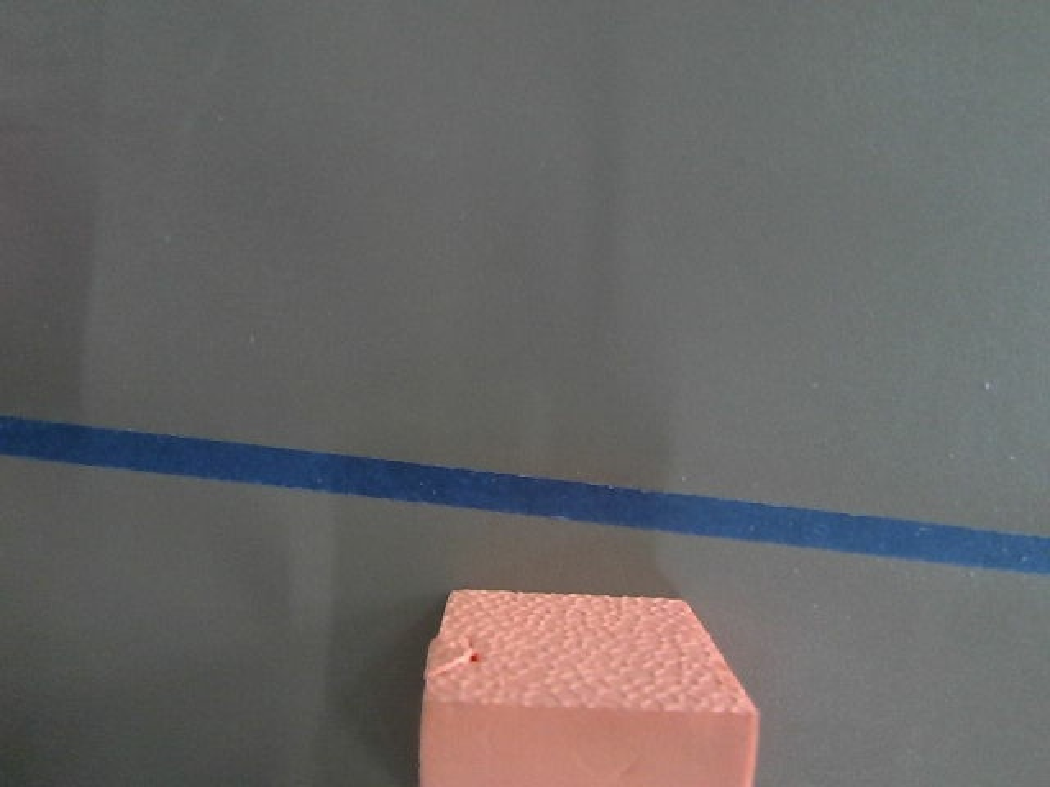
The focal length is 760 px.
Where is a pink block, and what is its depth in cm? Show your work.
Location: (555, 689)
Opposite edges: (425, 688), (742, 688)
Apparent size = 742 - 425 = 317 px
True size ≈ 5.8 cm
Distance from the camera = focal length · true size / apparent size = 760 · 5.8 / 317 = 13.9 cm
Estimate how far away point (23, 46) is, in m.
0.183
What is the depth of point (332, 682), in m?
0.192
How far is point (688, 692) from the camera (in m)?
0.138
